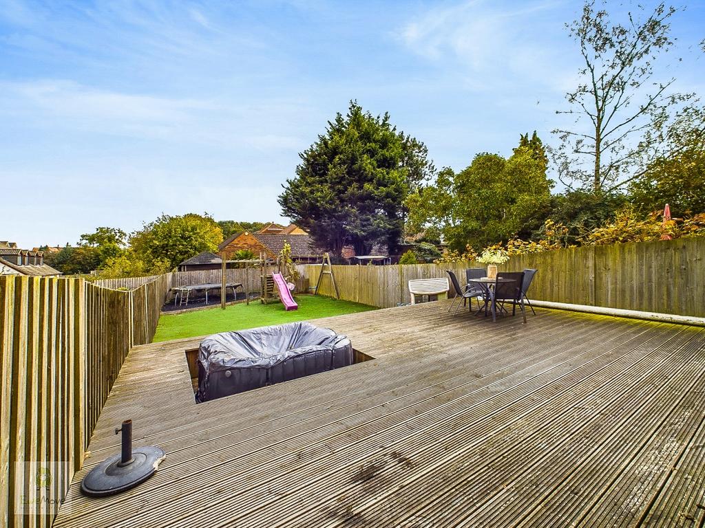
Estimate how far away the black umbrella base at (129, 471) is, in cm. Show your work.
Edges: (80, 488), (165, 455)
Actual size ~ 42.5 cm
Apparent size = sqrt((165 - 80)**2 + (488 - 455)**2) = 91 px
Focal length ~ 310 px
Distance from the camera = focal length * actual size / apparent size = 310 * 42.5 / 91 = 144.8 cm
